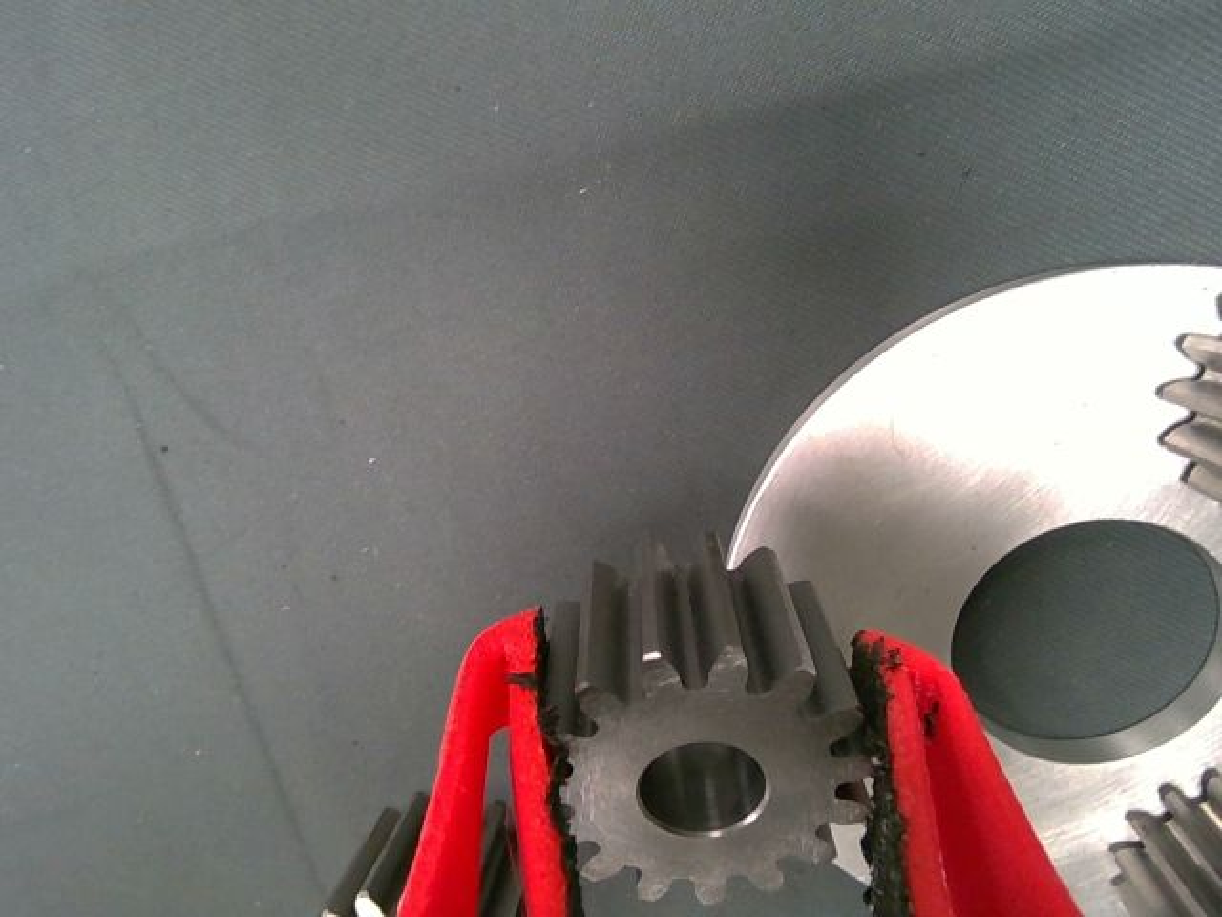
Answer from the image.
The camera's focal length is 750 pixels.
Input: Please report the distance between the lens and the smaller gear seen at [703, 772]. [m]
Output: 0.089m
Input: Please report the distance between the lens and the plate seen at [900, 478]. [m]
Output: 0.135m
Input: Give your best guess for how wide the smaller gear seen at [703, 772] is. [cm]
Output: 3.1cm
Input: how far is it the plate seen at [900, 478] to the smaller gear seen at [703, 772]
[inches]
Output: 2.8in
